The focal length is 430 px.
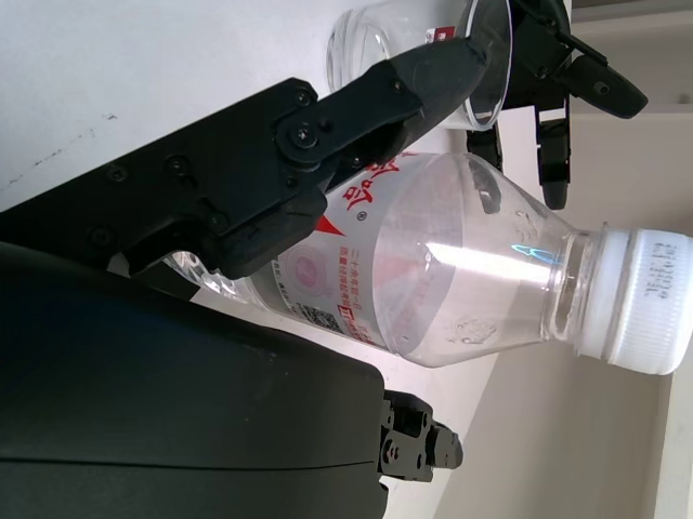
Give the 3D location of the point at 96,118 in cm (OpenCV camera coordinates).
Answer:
(-8.5, -4.7, 13.9)

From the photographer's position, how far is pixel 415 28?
216 millimetres

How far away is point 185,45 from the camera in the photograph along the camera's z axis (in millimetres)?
160

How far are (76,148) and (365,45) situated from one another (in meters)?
0.161

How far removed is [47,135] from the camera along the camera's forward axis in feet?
0.422

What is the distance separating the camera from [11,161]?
0.403 ft

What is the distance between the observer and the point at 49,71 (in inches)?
4.94

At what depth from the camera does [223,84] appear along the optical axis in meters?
0.178

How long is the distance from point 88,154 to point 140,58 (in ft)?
0.125

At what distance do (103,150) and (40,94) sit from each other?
23 mm

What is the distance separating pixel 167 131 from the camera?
0.530 feet

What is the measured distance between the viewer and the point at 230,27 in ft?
0.571

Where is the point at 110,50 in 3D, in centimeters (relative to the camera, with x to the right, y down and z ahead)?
(-8.0, -6.9, 13.8)

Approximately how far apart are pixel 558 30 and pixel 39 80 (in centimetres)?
32.2

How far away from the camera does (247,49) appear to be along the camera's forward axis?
0.184 meters

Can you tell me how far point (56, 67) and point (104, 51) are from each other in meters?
0.016

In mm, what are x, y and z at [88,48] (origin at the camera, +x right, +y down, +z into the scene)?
(-84, -67, 133)

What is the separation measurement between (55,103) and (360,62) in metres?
0.159
